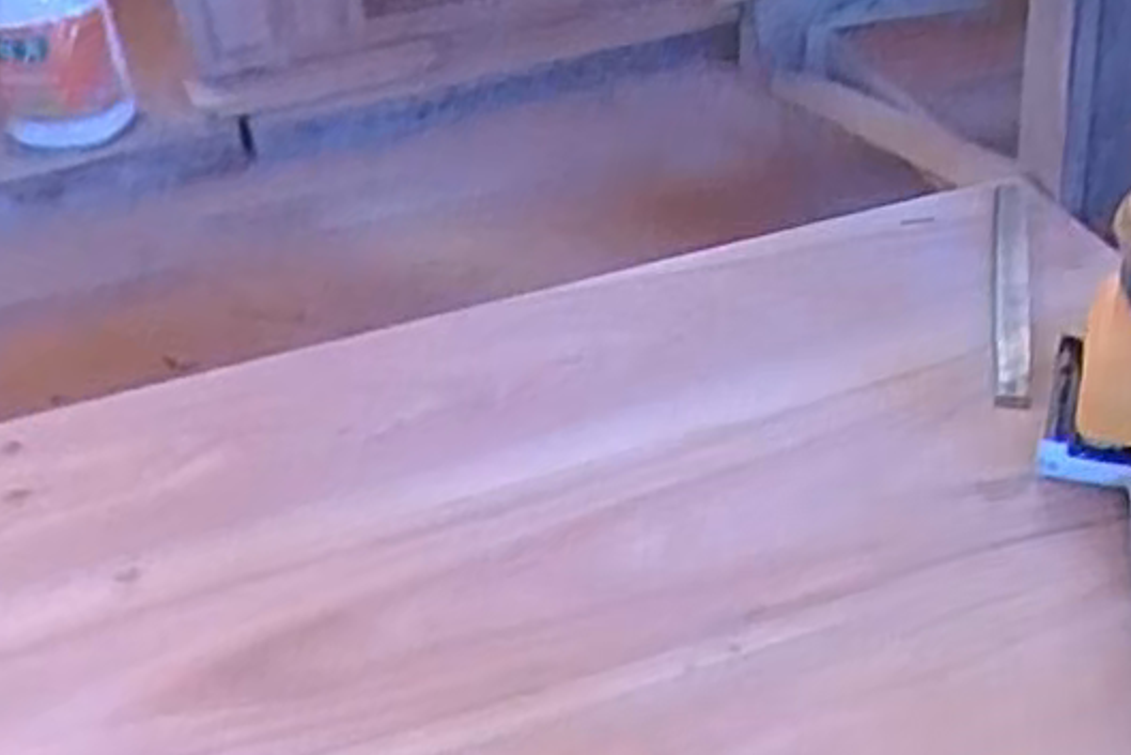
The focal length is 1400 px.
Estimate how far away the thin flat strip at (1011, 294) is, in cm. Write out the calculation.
Opposite edges: (1011, 183), (1011, 407)
Real span ≈ 12.6 cm
Apparent span = 407 - 183 = 224 px
Distance from the camera = focal length × real span / apparent span = 1400 × 12.6 / 224 = 78.8 cm
